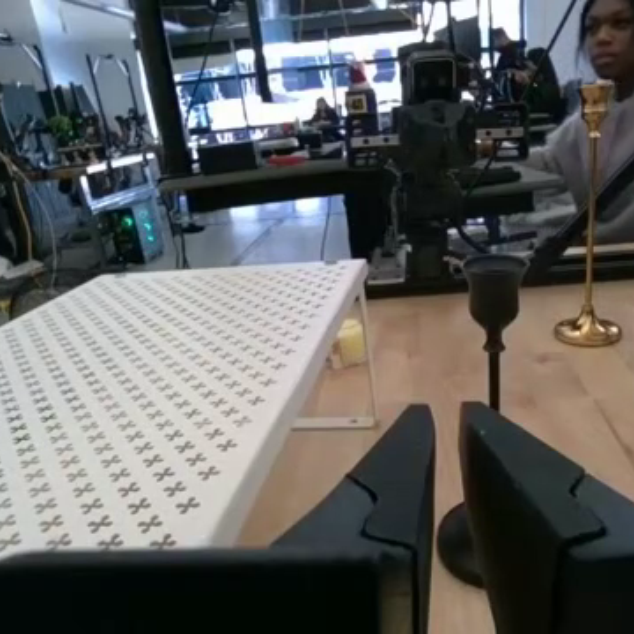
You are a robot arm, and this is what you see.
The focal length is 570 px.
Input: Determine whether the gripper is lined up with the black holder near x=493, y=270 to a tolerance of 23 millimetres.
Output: No.
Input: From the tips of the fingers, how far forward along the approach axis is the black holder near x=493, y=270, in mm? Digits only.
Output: 159
